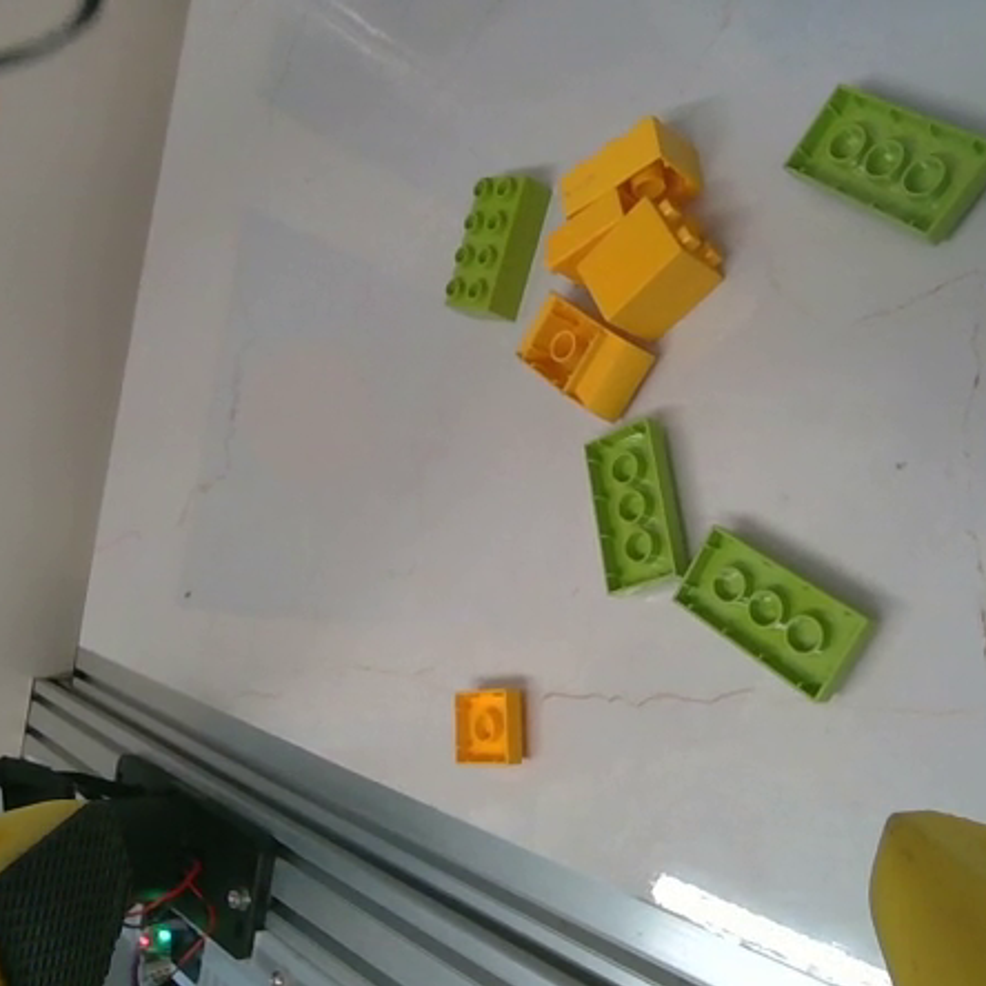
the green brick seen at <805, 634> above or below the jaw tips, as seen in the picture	Above
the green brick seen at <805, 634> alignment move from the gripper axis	Right 10.3 cm, down 8.6 cm
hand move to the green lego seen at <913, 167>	Right 13.5 cm, up 5.2 cm, forward 23.3 cm
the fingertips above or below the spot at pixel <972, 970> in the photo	Above
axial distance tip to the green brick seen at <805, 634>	17.2 cm
